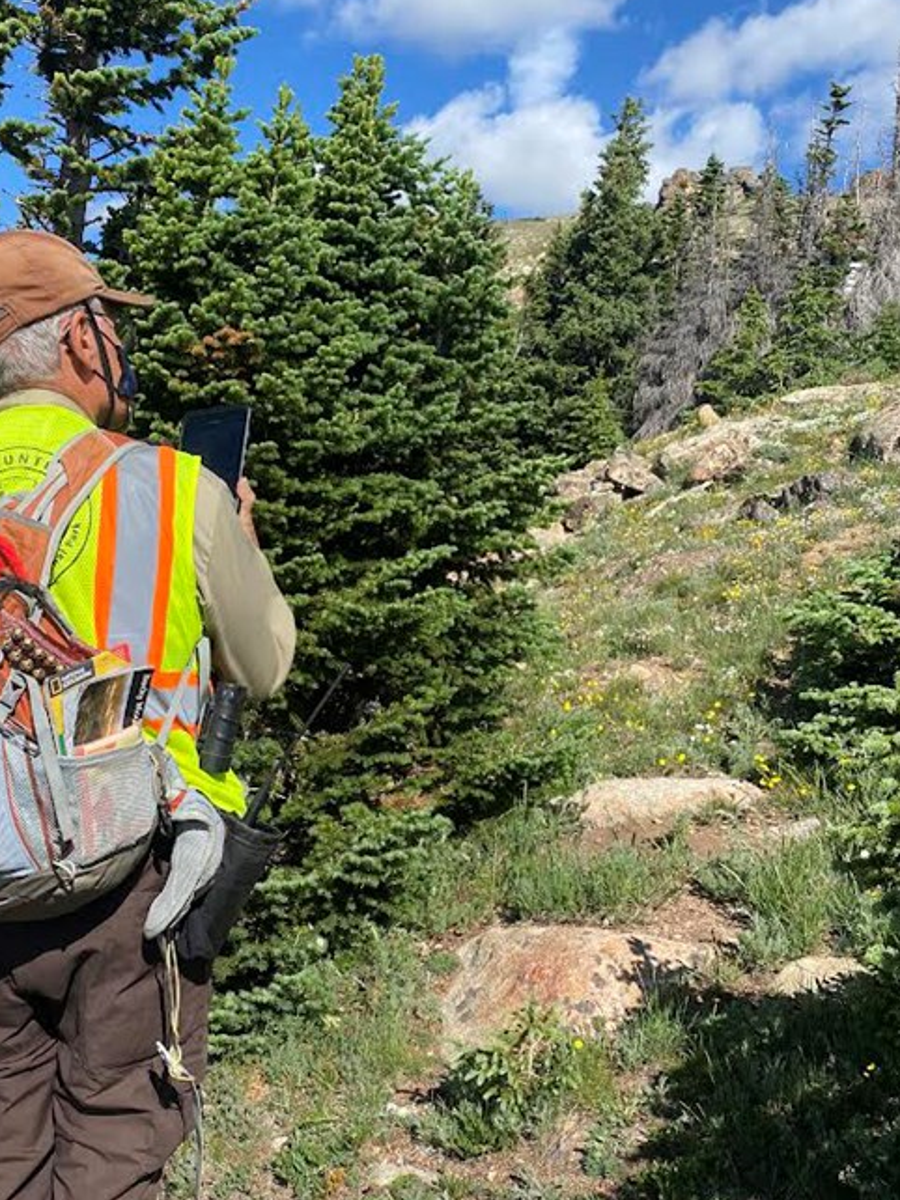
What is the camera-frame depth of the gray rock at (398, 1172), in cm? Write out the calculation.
Edges: (368, 1179), (437, 1172)
Physical span across the line of sight ≈ 27.7 cm
Span in the image = sqrt((437 - 368)^2 + (1179 - 1172)^2) = 69 px
Focal length ≈ 930 px
Depth = focal length * physical span / span in the image = 930 * 27.7 / 69 = 373.3 cm
